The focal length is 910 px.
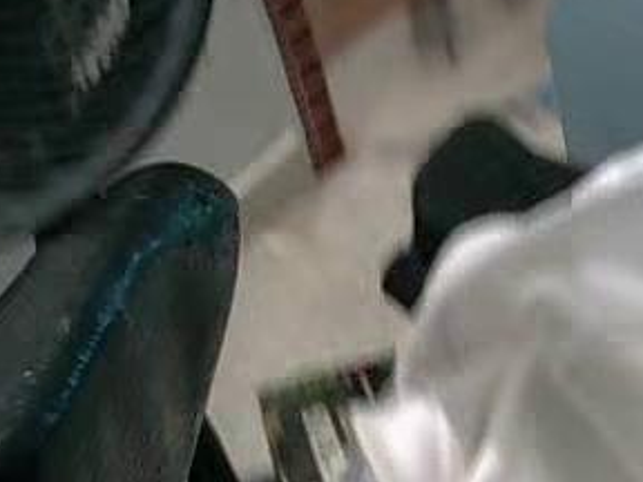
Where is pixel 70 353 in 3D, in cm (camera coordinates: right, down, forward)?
(-1.7, 0.8, 6.8)

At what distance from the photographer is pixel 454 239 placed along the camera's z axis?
0.328 m

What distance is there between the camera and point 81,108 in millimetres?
426

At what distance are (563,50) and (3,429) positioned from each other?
38.5 cm

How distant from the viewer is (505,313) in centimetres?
21.4

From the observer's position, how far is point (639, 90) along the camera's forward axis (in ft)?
1.303

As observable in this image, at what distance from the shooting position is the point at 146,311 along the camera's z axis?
0.253 feet

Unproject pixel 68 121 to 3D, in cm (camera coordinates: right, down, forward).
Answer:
(-11.2, -5.4, 42.5)

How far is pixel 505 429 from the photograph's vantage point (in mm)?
212

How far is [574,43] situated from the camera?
404 mm

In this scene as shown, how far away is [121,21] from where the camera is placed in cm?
41.6

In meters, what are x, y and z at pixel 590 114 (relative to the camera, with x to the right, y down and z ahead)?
(0.128, -0.060, 0.418)

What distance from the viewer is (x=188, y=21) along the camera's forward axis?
0.424 metres

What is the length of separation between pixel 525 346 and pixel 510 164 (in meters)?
0.137

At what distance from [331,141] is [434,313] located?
3.805 ft

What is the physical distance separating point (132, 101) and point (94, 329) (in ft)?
1.229
